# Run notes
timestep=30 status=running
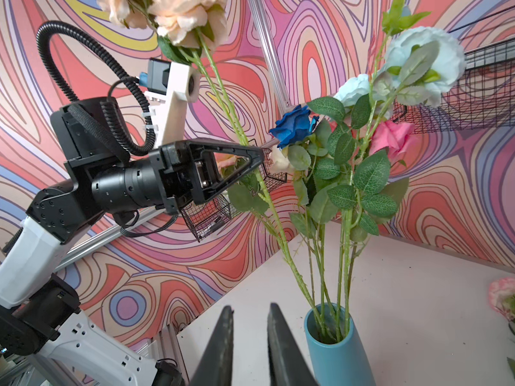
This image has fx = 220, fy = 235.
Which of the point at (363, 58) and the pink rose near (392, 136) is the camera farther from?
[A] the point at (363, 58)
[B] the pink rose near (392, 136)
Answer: A
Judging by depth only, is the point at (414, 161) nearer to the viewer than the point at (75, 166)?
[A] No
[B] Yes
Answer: A
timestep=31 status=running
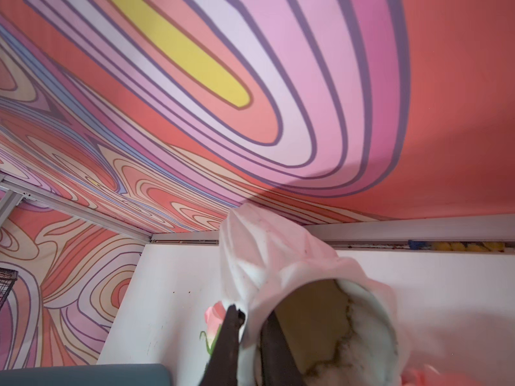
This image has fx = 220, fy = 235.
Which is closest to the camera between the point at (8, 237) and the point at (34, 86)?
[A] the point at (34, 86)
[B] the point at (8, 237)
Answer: A
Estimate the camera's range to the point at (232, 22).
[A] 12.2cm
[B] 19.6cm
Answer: A
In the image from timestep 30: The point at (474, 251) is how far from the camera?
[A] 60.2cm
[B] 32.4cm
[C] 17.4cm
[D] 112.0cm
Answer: A
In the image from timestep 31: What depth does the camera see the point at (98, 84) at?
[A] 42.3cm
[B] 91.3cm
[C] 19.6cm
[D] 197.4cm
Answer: C
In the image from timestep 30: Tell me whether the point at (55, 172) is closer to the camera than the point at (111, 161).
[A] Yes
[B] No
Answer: B
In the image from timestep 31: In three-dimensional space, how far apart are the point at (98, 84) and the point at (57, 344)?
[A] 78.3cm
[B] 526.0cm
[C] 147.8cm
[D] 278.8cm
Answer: A
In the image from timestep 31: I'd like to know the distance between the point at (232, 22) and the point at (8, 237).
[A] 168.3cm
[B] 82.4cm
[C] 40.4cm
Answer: B
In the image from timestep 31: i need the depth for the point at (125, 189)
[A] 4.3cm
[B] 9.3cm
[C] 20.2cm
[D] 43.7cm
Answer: D
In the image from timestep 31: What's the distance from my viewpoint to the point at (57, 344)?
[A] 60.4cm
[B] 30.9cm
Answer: A
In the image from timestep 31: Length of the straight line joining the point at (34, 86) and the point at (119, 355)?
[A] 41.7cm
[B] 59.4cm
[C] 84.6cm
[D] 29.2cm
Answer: B
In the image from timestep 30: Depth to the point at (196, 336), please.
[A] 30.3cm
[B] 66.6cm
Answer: B
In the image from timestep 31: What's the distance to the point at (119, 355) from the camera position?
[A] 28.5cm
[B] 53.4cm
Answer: B
